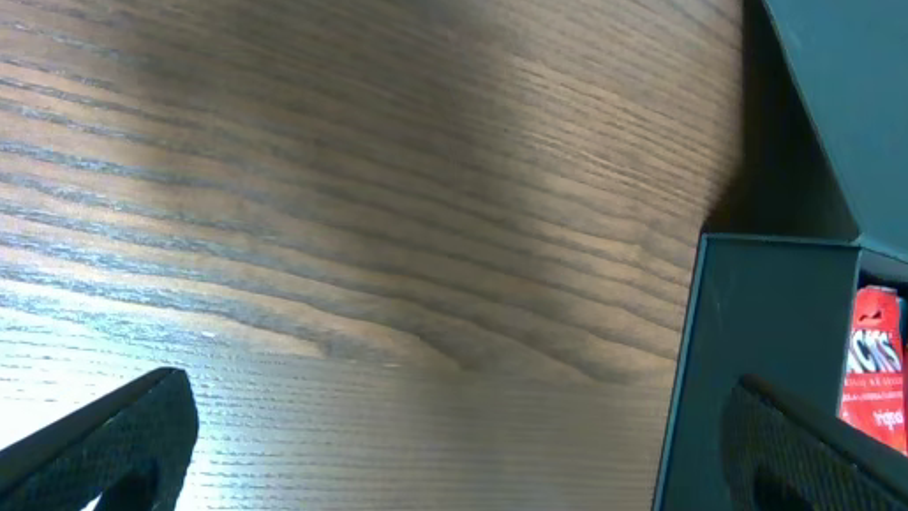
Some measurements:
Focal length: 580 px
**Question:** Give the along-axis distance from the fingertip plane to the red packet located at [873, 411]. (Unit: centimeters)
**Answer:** Still 14.3 cm.

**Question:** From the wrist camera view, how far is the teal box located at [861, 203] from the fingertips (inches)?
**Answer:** Around 9.4 in to the teal box located at [861, 203].

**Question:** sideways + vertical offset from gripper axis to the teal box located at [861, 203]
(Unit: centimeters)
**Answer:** To center the teal box located at [861, 203] on the tool axis, the gripper moves 18.0 cm right and 4.0 cm down.

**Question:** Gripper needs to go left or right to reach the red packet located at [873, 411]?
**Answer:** Right, judging by the image.

